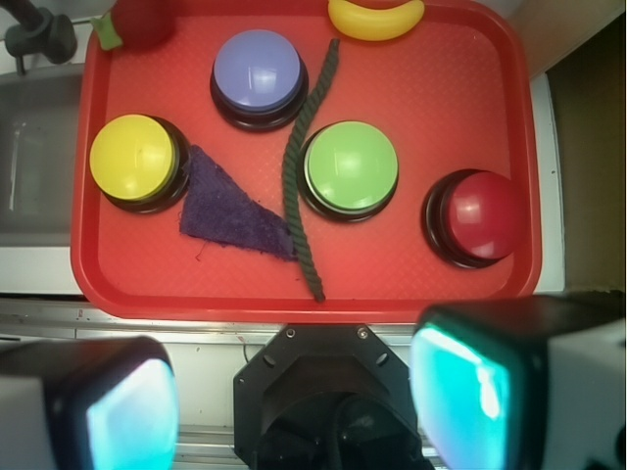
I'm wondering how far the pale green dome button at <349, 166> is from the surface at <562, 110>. 8.8 inches
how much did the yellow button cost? i can't tell its price from the photo.
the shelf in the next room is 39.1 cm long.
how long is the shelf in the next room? 39.1 cm
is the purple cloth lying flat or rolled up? it's lying flat on the tray.
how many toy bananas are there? there's one toy banana.
